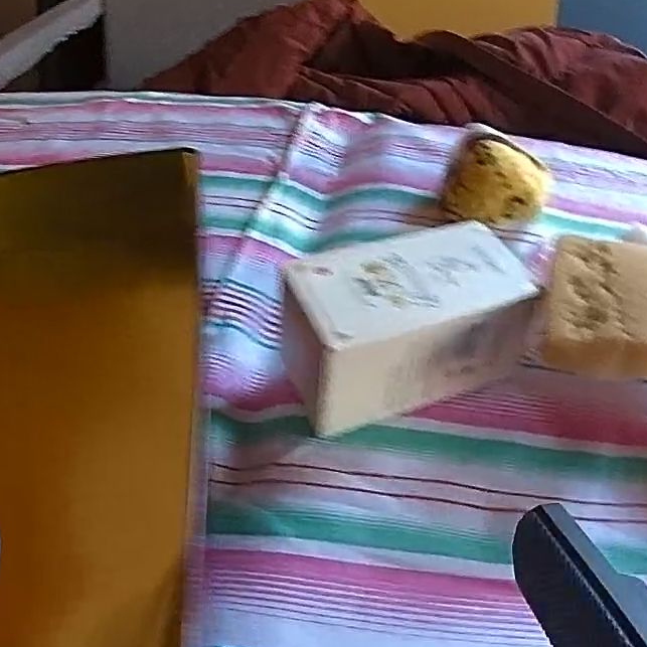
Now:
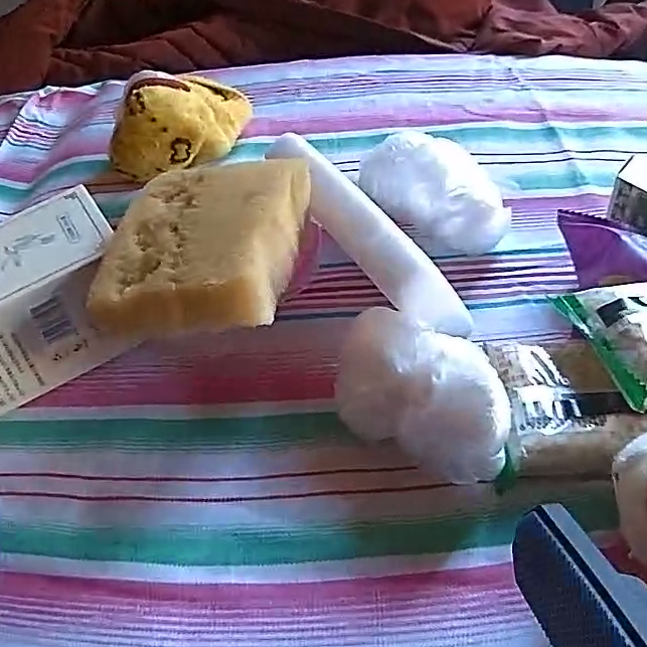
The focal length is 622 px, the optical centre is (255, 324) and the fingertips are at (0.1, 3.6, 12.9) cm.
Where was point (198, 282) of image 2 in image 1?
out of view
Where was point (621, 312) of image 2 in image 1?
out of view
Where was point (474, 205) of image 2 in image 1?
out of view
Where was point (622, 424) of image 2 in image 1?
out of view
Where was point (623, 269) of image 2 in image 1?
out of view
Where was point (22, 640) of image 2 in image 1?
[434, 636]
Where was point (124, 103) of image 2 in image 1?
[463, 149]
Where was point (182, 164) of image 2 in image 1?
[513, 221]
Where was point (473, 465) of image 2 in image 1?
out of view
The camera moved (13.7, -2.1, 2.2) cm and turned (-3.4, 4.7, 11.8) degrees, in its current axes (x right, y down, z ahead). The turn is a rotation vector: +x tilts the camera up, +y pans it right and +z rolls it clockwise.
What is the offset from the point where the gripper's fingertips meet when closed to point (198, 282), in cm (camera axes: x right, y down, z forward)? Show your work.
Match in image 1: out of view, so can't triangulate
Depth ~ 17.9 cm
Right of the camera = (x - centre x) * depth / focal length = (198 - 255) * 17.9 / 622 = -1.6 cm
Down from the camera = (y - centre y) * depth / focal length = (282 - 324) * 17.9 / 622 = -1.2 cm
From the fingertips = (right, down, depth) - fingertips = (-1.6, -1.2, 17.9) - (0.1, 3.6, 12.9) = (-1.7, -4.8, 5.0) cm
Between the fingers? no
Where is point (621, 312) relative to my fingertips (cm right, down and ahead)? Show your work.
Match in image 1: out of view, so can't triangulate
Depth ~ 18.7 cm
Right of the camera ~ 12.6 cm
Down from the camera ~ -0.4 cm
From the fingertips = (right, down, depth) - fingertips = (12.6, -0.4, 18.7) - (0.1, 3.6, 12.9) = (12.5, -4.0, 5.8) cm
Between the fingers? no
